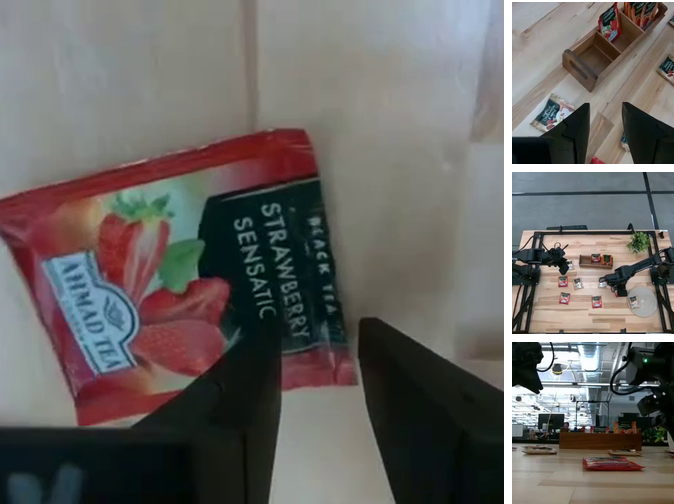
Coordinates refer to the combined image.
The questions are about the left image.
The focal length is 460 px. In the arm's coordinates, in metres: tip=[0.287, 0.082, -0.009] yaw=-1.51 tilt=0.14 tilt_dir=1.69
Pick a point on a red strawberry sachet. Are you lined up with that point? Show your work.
Red strawberry sachet: at (184, 266)
Where the gripper would land: (322, 329)
Gap right in the image: about -0.032 m
Gap up in the image: about 0.015 m
Image right, in the arm's axes = (cos(yaw), sin(yaw)) = (cos(-1.51), sin(-1.51)) = (0.061, -0.998)
Image up, in the arm's axes = (-sin(yaw), cos(yaw)) = (0.998, 0.061)
Move = gap right * image right + gap up * image up = -0.032 * (0.061, -0.998) + 0.015 * (0.998, 0.061) = (0.013, 0.033) m
Goal = tip + move = (0.287, 0.082) + (0.013, 0.033) = (0.300, 0.115) m
Length of the move = sqrt(0.013^2 + 0.033^2) = 0.035 m
Lined up (within 0.02 m)? 0.035 >= 0.02, so no
